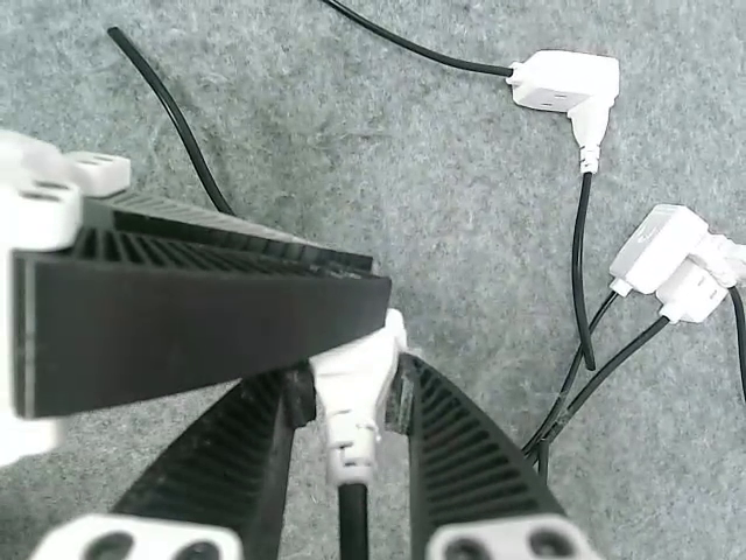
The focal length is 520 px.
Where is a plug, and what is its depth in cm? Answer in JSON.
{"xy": [576, 84], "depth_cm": 27.3}
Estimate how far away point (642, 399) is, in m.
0.320
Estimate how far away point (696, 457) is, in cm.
33.2
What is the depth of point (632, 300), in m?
0.315
